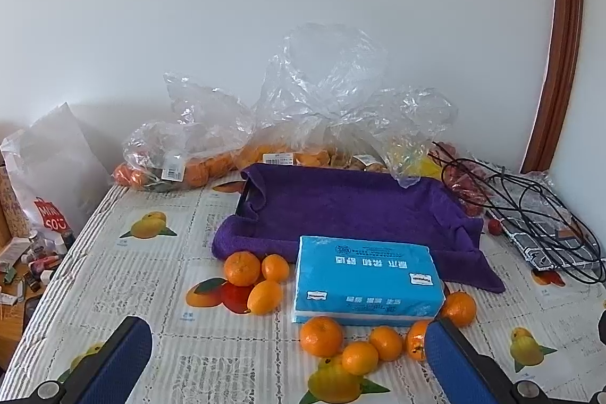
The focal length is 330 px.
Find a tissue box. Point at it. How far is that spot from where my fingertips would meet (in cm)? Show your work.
Where the fingertips would meet: pixel (288, 311), depth ≈ 13.1 cm
Tissue box: pixel (348, 280), depth ≈ 31.6 cm
Ahead = object depth - fingertip depth = 31.6 - 13.1 = 18.5 cm
Right of the fingertips ≈ 6.0 cm
Down from the fingertips ≈ 1.8 cm
Straight-line distance = √(ahead² + right² + down²) = √(18.5² + 6.0² + 1.8²) = 19.5 cm
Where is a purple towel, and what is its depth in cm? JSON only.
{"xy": [287, 203], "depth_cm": 52.0}
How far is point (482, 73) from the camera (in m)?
0.58
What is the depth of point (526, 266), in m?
0.42
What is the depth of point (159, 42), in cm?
53.8
